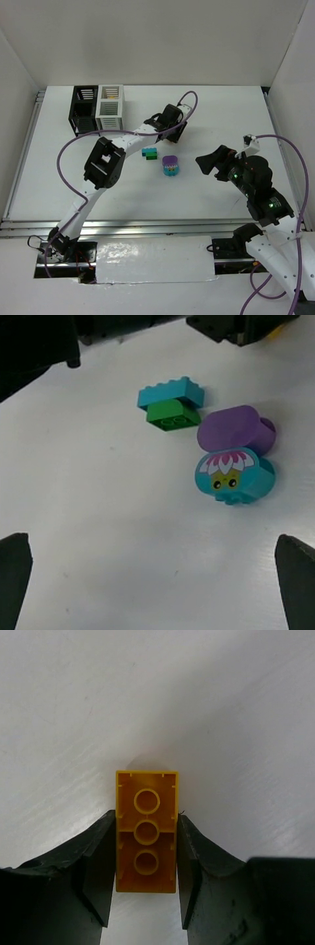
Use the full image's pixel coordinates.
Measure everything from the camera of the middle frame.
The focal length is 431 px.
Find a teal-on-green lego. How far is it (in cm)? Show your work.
Location: (172, 407)
Opposite edges: (146, 419), (196, 410)
Apparent span = sqrt((196 - 146)^2 + (419 - 410)^2) = 51 px
Real span ≈ 5.2 cm
Depth = focal length * real span / apparent span = 431 * 5.2 / 51 = 43.9 cm
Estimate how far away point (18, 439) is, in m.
0.649
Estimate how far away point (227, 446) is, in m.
0.368
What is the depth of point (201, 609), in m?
0.385
